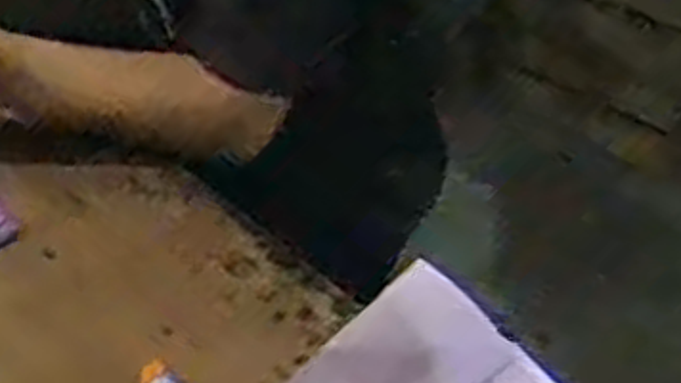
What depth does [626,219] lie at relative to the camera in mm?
1527

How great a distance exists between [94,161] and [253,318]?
0.634 feet

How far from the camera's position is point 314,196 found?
1.42 metres

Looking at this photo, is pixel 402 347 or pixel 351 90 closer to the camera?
pixel 402 347

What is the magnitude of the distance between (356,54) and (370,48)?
15 millimetres

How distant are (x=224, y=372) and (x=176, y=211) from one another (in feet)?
0.44

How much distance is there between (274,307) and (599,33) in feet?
2.37

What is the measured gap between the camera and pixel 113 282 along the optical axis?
0.93 metres

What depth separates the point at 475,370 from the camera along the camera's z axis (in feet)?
2.65

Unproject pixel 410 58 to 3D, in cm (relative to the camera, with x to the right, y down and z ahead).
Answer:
(6.5, -12.6, 125.4)

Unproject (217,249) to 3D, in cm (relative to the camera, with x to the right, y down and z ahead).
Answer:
(-9.0, 4.3, 94.4)

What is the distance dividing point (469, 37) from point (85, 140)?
422mm

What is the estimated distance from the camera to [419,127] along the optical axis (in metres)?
1.34

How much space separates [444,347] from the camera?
0.80 meters

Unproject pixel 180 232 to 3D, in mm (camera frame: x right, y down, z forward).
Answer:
(-118, 30, 951)

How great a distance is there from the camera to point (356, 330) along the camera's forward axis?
784mm

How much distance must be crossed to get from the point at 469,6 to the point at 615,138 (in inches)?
15.98

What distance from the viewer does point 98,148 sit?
3.361 feet

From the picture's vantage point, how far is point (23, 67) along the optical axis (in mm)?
988
